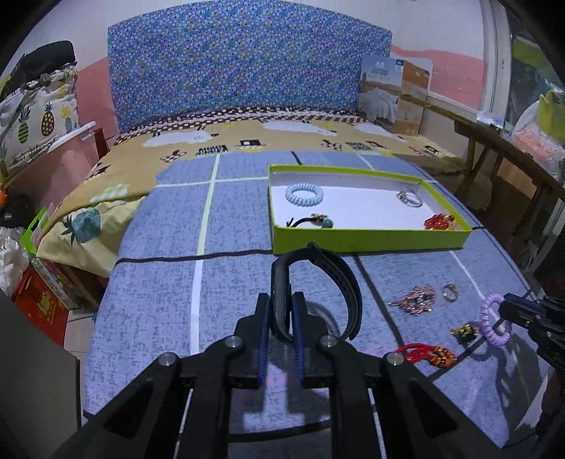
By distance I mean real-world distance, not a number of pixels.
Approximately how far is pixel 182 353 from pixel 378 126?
1.51m

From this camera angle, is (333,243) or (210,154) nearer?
(333,243)

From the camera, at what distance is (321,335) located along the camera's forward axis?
0.08 meters

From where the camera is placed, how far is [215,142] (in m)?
0.70

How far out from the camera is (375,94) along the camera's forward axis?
1086 mm

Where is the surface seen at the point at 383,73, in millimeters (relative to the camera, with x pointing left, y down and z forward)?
(-655, -1067, 936)

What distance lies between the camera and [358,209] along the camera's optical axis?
28.2 cm

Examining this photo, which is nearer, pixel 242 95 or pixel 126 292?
pixel 126 292

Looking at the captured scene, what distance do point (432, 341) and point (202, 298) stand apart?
205 millimetres

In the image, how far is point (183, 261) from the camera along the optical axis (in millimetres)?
199

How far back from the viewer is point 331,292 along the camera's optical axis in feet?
0.60

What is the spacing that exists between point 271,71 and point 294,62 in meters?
0.17

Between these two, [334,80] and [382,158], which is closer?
[382,158]

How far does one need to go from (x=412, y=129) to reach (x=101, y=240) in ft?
5.58

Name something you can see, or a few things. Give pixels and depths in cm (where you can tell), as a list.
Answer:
- pale blue spiral tie [304,194]
- teal bead [328,224]
- black wristband [339,278]: 13.4 cm
- green tray [370,238]: 20.6 cm
- grey tie [409,198]

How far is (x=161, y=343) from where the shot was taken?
13.5 cm

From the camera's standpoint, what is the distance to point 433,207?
30.0cm

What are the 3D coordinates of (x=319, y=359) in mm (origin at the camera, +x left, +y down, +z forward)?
(-14, 40, 67)
